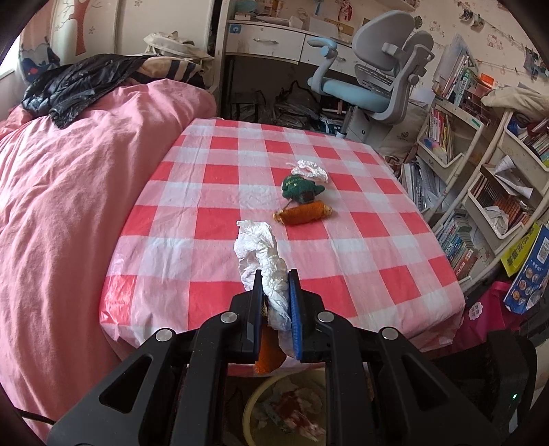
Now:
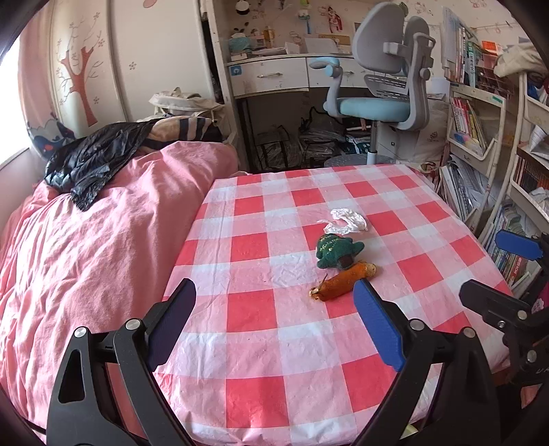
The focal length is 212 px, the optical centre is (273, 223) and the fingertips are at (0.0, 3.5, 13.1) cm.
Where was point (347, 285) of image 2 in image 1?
[306, 216]
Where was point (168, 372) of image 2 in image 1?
[133, 273]
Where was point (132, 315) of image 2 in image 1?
[103, 217]
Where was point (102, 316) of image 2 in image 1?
[72, 216]
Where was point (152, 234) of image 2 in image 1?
[132, 150]
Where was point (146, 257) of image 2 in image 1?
[123, 168]
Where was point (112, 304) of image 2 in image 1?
[84, 205]
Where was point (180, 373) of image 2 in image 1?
[144, 273]
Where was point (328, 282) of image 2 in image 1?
[290, 210]
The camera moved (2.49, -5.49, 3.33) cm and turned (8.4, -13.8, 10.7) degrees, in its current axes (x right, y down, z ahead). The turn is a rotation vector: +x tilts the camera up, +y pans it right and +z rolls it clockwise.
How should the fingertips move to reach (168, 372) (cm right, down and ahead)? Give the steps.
Match in image 1: (133, 273)
Lens distortion: too large to triangulate
Depth ≈ 15.9 cm
Right of the camera ≈ -10.8 cm
Down from the camera ≈ 15.5 cm
Offset = (right, down, depth) - fingertips = (-10.8, 15.5, 15.9) - (0.0, 3.5, 13.1) = (-10.8, 12.0, 2.8) cm
Would closing now pinch that exact spot? no
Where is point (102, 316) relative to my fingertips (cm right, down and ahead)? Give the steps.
Match in image 1: (72, 216)
Lens distortion: large, but it mostly cancels out here
With the camera's turn undone = (72, 216) rotated by (-8.4, 13.8, -10.7) degrees = (154, 273)
Disparity in x = 154 - 102 = 52 px
Pixels from centre = 154 - 273 = -119 px
Depth = (focal length · move right - pixels from centre · move ahead) / disparity = (212 · 2.49 - (-119) · 3.33) / 52 = (527.88 - (-396.27)) / 52 = 924.15 / 52 = 17.8 cm
Right of the camera ≈ -21.1 cm
Down from the camera ≈ 11.5 cm
Offset = (right, down, depth) - fingertips = (-21.1, 11.5, 17.8) - (0.0, 3.5, 13.1) = (-21.1, 8.0, 4.7) cm
Would closing now pinch that exact spot? no
